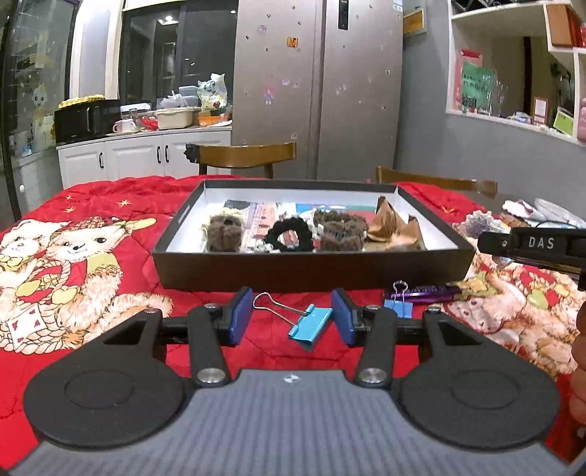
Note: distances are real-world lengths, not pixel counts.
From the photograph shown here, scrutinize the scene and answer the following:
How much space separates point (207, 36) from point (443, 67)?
1717 mm

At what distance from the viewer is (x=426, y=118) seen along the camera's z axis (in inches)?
49.69

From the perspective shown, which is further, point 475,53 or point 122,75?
point 122,75

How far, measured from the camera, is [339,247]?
26.4 centimetres

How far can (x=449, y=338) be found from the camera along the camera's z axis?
0.080 metres

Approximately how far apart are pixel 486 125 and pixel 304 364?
118.1 cm

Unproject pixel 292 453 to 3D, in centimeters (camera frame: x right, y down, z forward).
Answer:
(0.0, 4.0, 3.7)

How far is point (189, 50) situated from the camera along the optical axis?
5.636 feet

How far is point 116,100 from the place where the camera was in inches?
63.11

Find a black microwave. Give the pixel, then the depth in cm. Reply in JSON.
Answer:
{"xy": [85, 121], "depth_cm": 137.9}

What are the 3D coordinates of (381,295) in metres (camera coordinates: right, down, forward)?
(0.082, 0.061, 0.242)

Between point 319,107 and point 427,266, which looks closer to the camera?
point 427,266

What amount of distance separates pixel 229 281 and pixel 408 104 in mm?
1582

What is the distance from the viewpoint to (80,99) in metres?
1.355

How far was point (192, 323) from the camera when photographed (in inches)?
3.42

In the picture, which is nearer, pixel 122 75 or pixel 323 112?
pixel 323 112

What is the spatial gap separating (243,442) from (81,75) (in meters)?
2.649

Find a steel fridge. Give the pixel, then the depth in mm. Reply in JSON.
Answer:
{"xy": [318, 87], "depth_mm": 1277}

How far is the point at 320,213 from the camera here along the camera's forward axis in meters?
0.344
